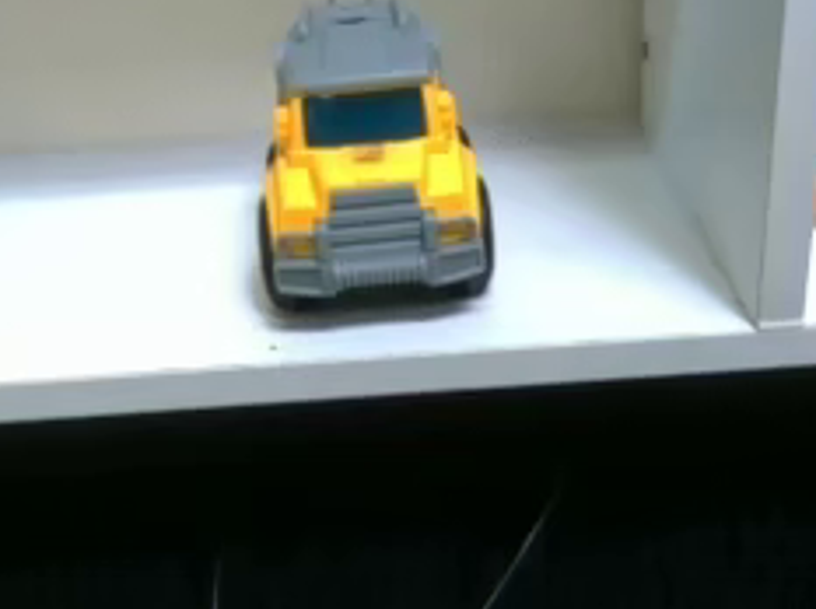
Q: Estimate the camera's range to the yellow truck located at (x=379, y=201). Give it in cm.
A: Somewhere near 29.9 cm.
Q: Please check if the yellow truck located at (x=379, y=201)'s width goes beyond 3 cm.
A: Yes.
